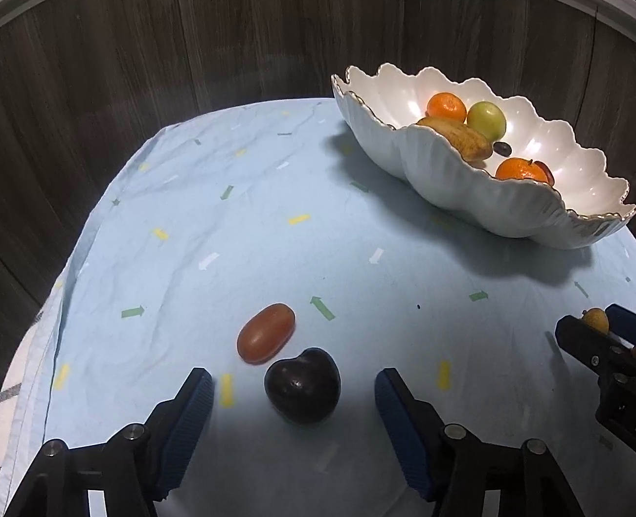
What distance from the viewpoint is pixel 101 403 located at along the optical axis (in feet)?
0.332

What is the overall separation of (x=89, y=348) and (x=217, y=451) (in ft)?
0.298

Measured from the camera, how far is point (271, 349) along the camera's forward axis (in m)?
0.123

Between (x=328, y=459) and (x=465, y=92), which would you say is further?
(x=465, y=92)

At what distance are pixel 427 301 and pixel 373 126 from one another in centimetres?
10.8

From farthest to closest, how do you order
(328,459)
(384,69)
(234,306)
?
1. (384,69)
2. (234,306)
3. (328,459)

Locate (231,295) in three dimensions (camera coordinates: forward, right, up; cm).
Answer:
(14.9, -4.4, -1.9)

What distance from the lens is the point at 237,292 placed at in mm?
151

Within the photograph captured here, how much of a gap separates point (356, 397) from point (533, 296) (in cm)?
13.2

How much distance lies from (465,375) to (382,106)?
269mm

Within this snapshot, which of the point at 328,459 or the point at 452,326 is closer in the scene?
the point at 328,459

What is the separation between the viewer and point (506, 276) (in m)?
0.165

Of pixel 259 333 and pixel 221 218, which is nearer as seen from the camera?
pixel 259 333

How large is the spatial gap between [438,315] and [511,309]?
0.168ft

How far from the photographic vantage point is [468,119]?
0.286 m

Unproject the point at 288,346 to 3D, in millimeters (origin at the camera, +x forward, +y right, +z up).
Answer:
(131, -13, -40)

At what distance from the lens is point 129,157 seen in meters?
0.367

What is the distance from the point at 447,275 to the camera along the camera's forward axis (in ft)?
0.538

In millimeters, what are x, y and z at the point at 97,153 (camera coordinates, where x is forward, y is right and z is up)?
(328, -308, 163)

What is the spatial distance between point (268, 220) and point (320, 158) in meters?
0.093

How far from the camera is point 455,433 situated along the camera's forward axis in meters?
0.069

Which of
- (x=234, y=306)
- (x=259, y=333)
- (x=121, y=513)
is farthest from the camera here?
(x=234, y=306)

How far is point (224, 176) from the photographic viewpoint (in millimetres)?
231
